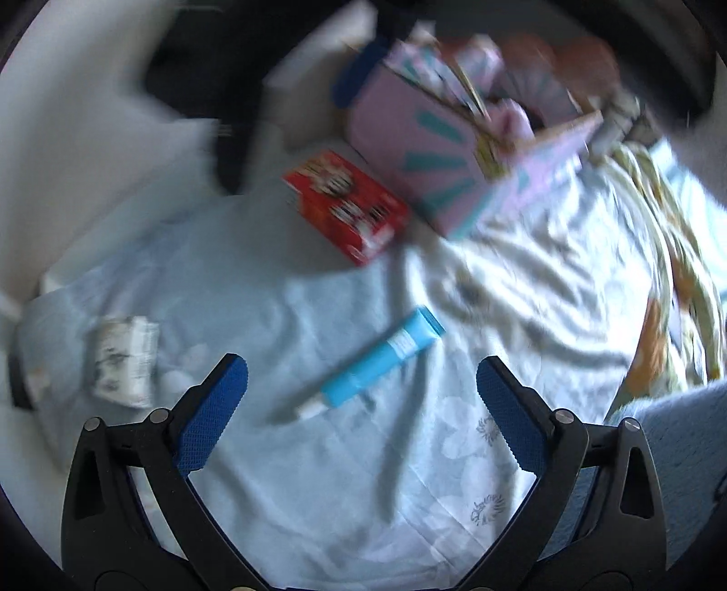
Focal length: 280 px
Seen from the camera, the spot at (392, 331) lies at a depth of 0.173 metres.
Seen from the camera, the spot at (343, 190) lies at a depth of 0.192 metres.
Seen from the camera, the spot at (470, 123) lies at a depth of 0.136 metres.
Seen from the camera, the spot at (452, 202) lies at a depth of 0.185 metres.
